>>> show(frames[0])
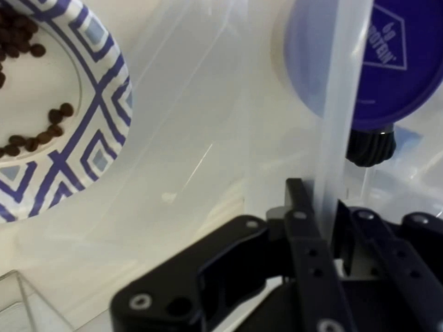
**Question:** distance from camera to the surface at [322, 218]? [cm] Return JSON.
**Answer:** {"estimate_cm": 13.6}

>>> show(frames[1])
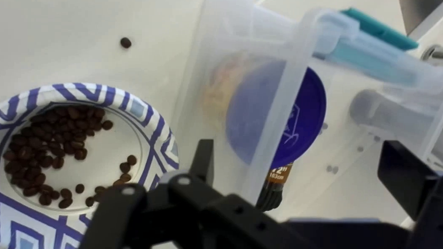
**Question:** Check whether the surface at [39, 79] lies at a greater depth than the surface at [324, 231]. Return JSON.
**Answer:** {"estimate": true}

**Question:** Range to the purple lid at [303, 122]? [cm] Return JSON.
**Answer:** {"estimate_cm": 24.5}

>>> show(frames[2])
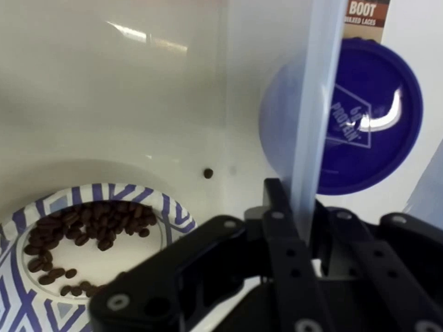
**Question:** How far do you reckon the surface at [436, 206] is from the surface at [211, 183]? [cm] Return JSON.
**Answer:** {"estimate_cm": 28.2}

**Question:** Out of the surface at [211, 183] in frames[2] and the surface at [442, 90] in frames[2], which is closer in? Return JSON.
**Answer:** {"estimate": "surface at [211, 183] in frames[2]"}

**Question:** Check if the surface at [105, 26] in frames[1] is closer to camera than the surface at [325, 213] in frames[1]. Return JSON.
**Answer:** {"estimate": true}

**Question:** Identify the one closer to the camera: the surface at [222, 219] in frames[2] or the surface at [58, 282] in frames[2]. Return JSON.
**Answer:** {"estimate": "surface at [222, 219] in frames[2]"}

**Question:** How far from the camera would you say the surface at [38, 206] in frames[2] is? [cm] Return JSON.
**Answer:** {"estimate_cm": 17.9}

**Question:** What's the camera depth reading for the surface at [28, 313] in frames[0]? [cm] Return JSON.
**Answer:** {"estimate_cm": 29.8}

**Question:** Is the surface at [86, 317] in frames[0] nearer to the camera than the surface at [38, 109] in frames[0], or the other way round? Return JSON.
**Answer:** {"estimate": "surface at [38, 109] in frames[0]"}

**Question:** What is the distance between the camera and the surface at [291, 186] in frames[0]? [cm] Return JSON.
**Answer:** {"estimate_cm": 15.8}

